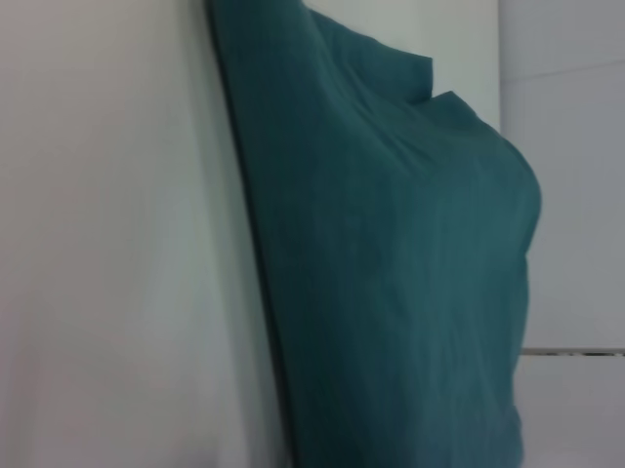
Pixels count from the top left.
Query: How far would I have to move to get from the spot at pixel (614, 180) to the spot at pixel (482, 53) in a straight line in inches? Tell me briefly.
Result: Looks like 9 inches.
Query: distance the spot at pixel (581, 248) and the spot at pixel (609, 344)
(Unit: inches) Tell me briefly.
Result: Roughly 5 inches.
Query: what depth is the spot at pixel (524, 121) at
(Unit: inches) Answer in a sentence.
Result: It's 32 inches away.
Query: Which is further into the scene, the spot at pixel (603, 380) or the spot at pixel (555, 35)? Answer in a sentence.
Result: The spot at pixel (555, 35) sits farther back.
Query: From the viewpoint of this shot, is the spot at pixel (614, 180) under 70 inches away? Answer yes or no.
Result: yes
